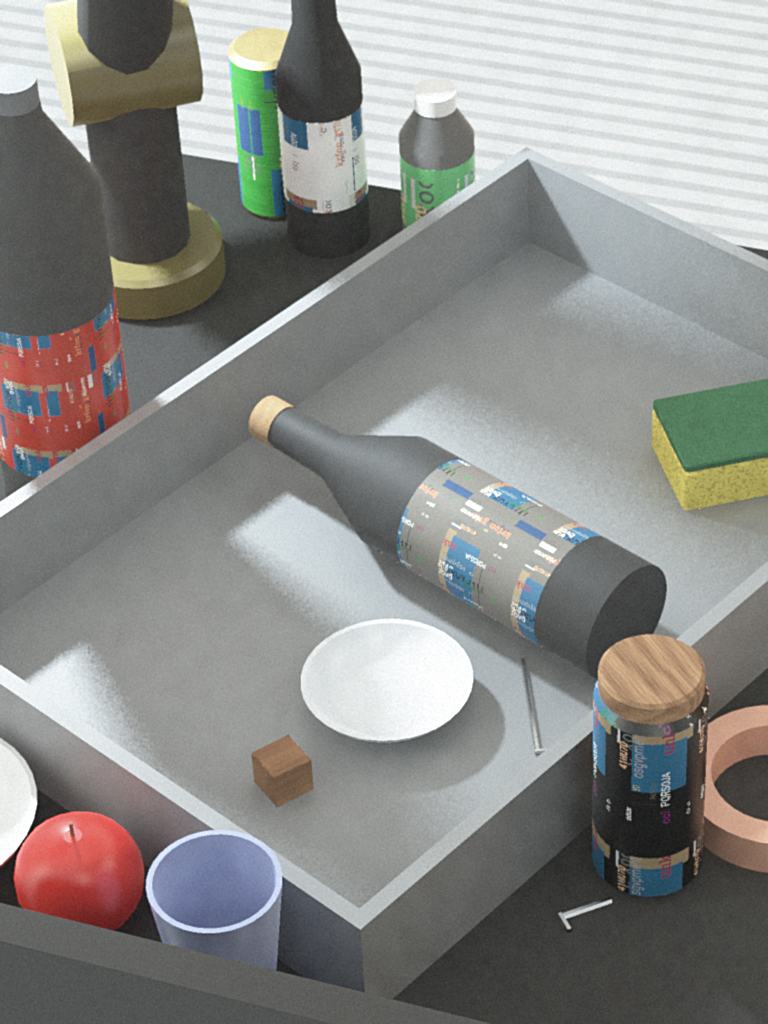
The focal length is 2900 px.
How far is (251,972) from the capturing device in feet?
4.123

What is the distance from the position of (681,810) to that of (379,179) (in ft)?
6.889

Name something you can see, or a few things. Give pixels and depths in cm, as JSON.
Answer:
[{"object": "cup", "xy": [218, 896], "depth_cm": 155.6}, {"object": "bottle", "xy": [477, 536], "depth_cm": 173.5}]

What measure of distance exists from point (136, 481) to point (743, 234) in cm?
174.1

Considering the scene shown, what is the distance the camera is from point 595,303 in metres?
2.014

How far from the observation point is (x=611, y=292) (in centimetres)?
202.3

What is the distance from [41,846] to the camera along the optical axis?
1574mm

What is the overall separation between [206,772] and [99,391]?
26.6 cm

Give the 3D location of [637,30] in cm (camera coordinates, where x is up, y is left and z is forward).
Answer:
(63.3, -33.3, 380.7)

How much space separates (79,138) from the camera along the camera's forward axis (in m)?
3.673

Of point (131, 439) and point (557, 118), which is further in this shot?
point (557, 118)

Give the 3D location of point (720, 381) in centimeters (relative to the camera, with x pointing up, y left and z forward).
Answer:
(8.8, -22.6, 194.4)

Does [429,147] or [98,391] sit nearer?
[98,391]

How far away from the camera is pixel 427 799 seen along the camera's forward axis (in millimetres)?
1668

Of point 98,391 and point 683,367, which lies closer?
point 98,391

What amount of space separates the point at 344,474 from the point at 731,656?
0.898 feet

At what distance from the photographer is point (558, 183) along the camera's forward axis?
2.016m

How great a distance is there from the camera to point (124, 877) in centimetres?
157.3
